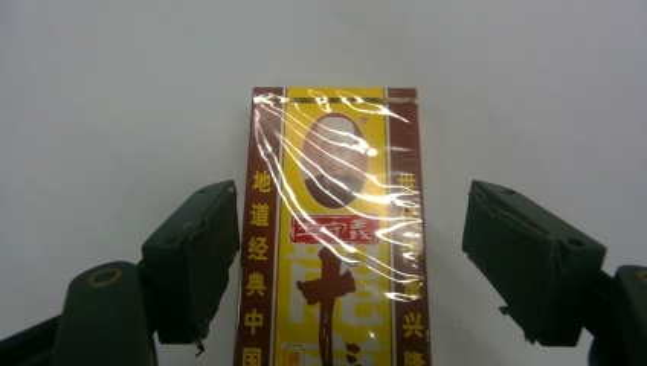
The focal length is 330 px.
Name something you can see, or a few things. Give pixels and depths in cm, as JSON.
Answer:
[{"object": "yellow box", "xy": [336, 229], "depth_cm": 10.3}]

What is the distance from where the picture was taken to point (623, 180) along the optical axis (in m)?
0.132

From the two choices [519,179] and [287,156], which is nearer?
[287,156]

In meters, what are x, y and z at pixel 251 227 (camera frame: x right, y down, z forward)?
(-0.020, 0.013, 0.092)

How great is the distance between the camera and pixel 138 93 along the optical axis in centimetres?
14.7

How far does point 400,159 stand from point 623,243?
3.80 inches

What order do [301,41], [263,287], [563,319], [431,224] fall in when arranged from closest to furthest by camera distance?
[563,319] < [263,287] < [431,224] < [301,41]

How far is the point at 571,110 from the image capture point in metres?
0.140

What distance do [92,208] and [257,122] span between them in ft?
0.275

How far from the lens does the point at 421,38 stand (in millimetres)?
150

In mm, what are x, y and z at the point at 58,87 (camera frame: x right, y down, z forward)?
(-120, -43, 149)

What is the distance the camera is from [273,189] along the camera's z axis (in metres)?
0.106

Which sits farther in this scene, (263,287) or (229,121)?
(229,121)

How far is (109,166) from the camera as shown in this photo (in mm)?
140

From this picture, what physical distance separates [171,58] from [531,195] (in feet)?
0.544

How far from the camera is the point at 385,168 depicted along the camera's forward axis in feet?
0.351

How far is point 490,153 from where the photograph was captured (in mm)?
136

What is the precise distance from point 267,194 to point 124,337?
6.1cm
